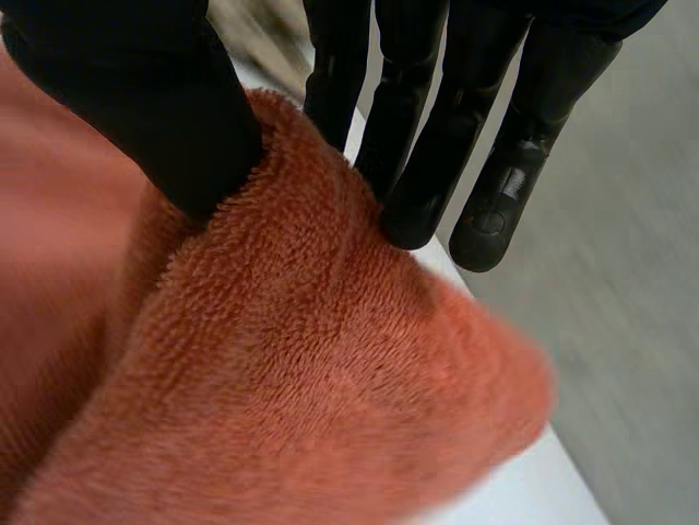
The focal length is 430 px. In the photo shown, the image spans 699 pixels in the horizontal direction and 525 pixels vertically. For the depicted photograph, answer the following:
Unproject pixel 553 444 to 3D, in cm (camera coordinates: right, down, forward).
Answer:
(26.9, 24.0, 55.2)

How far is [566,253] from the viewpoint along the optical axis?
1.942 ft

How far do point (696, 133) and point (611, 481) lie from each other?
445 millimetres

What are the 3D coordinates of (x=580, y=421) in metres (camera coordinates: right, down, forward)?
(0.312, 0.216, 0.567)

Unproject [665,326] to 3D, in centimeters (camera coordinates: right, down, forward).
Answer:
(39.2, 8.3, 52.2)

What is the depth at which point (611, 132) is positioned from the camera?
570mm

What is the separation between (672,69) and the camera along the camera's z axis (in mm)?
537

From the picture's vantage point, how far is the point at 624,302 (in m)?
0.549

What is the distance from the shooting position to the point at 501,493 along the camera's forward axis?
375 millimetres

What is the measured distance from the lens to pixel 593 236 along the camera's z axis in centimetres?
57.4

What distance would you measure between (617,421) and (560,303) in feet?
0.530

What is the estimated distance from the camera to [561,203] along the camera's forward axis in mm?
600

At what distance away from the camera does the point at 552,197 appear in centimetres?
60.8

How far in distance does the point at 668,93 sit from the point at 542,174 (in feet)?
0.562

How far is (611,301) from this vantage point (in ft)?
1.826

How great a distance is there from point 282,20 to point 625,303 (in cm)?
56.6

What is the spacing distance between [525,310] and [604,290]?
0.104 meters

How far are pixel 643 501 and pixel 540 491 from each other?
0.640ft
